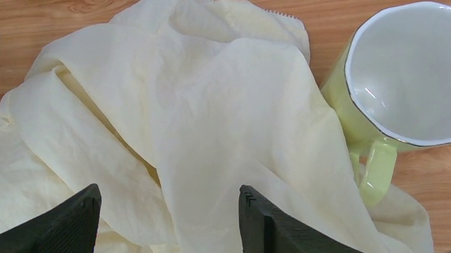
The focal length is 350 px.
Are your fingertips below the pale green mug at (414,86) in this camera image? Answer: Yes
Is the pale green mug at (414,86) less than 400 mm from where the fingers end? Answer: Yes
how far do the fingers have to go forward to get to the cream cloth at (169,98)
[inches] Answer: 3.4 in
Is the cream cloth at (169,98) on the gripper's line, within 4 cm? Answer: Yes
